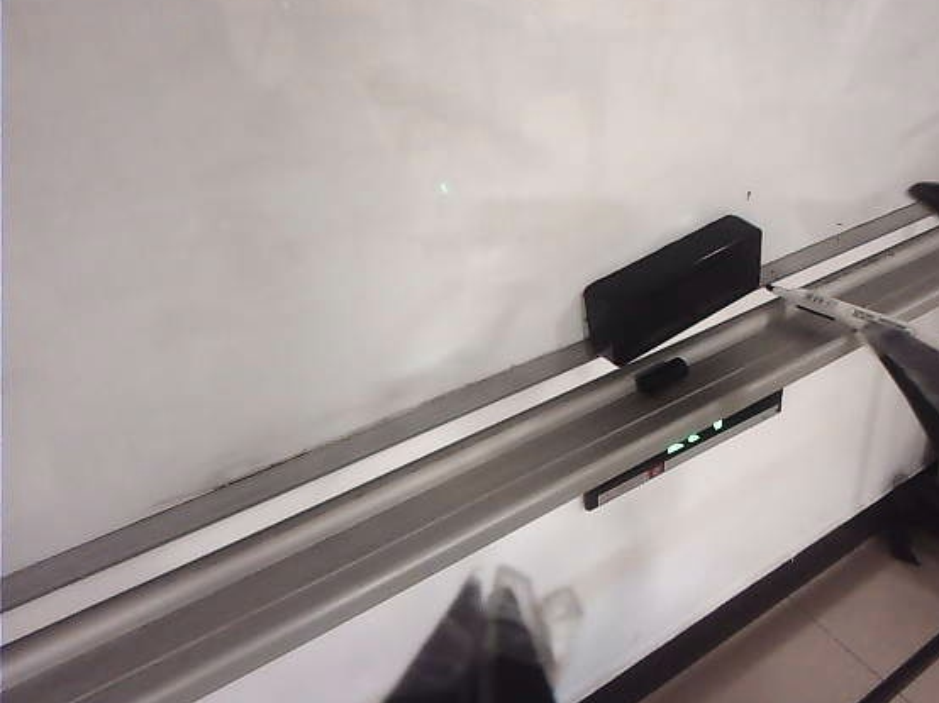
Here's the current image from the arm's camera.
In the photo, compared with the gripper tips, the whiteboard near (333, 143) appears higher.
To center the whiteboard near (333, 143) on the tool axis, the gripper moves 0.093 metres left and 0.025 metres down.
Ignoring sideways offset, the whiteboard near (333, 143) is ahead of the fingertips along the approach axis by 0.268 metres.
